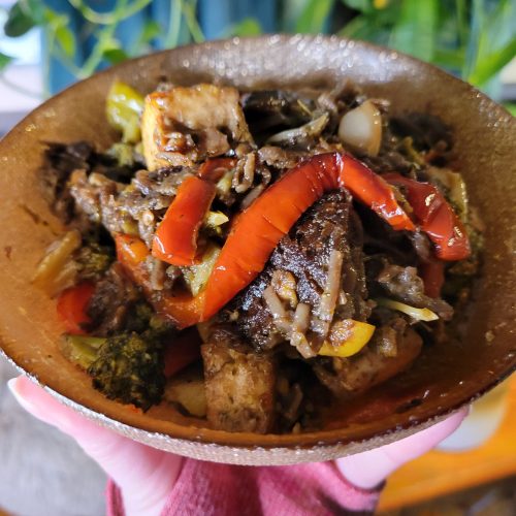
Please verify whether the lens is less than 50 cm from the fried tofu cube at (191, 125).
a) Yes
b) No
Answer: a
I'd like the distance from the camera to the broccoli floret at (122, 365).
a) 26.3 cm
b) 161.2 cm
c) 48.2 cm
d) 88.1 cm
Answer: a
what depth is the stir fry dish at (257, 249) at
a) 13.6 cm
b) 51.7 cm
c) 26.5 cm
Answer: c
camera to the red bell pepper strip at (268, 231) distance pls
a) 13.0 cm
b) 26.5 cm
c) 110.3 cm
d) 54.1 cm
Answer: b
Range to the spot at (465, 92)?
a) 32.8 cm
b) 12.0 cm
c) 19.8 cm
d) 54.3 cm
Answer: a
